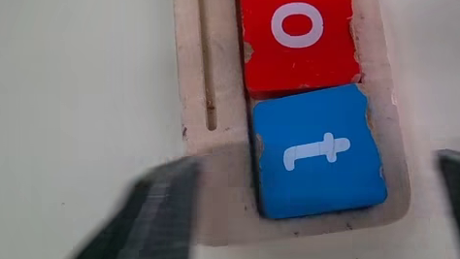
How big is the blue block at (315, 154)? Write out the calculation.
Real span ≈ 3.1 cm
Opposite edges: (304, 94), (326, 211)
Span in the image = √((326 − 304)² + (211 − 94)²) = 119 px
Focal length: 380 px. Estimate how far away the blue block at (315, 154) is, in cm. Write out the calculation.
Distance from the camera = focal length × real span ÷ span in the image = 380 × 3.1 ÷ 119 = 9.9 cm
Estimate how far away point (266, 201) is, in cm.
9.7
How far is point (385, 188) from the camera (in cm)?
9.7
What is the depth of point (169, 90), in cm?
11.2
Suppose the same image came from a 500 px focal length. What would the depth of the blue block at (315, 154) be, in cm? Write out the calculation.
Distance from the camera = focal length × real span ÷ span in the image = 500 × 3.1 ÷ 119 = 13.0 cm
